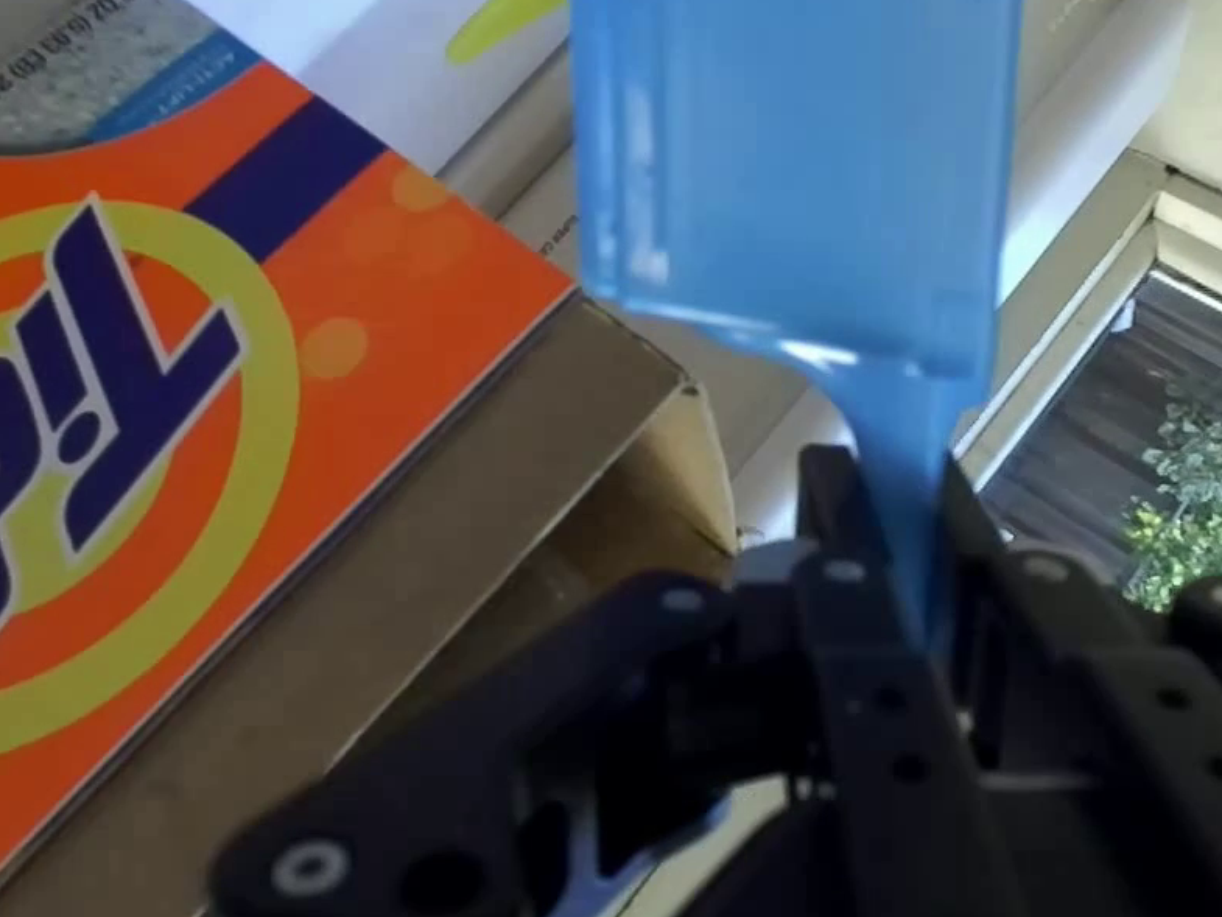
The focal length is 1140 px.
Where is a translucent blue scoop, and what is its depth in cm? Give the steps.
Position in the image: (797, 95)
Edge pixels: (579, 242), (1006, 242)
Size in the image = 1006 − 579 = 427 px
Real size ≈ 5.4 cm
Distance = focal length × real size / size in the image = 1140 × 5.4 / 427 = 14.4 cm
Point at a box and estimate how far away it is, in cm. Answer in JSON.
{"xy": [83, 452], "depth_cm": 25.2}
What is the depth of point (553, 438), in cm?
23.3
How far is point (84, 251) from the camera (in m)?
0.277
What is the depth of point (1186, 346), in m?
2.904
